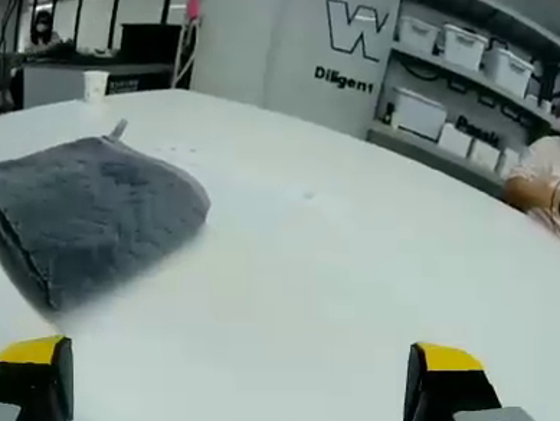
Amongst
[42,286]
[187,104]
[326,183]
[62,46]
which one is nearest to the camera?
[42,286]

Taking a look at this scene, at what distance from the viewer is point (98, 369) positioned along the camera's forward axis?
0.457ft

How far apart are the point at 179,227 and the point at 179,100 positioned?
2.522 ft

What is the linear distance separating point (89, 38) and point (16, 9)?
10.914 feet

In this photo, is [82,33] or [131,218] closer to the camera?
[131,218]

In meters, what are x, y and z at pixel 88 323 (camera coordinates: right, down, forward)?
(-0.124, 0.077, 0.164)

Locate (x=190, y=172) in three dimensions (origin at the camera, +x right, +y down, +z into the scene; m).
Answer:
(-0.126, -0.054, 0.418)

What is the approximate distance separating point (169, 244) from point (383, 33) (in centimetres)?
263.7

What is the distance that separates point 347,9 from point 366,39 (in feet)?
1.033

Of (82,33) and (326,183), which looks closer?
(326,183)

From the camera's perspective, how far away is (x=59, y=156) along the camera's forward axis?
0.258m

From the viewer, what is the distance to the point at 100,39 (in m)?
3.656

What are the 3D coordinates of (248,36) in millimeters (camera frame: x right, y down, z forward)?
(-230, -1543, 2394)

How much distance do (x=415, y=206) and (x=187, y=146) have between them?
0.428m

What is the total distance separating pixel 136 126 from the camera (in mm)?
561

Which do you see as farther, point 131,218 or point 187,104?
point 187,104

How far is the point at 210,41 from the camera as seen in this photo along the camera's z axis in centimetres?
247.6

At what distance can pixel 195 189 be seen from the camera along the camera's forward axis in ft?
0.913

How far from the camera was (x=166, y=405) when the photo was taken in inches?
5.38

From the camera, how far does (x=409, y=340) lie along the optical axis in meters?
0.231

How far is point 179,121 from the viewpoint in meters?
0.653

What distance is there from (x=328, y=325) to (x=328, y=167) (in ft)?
1.326

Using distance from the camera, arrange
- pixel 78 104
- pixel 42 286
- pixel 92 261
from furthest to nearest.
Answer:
pixel 78 104, pixel 92 261, pixel 42 286
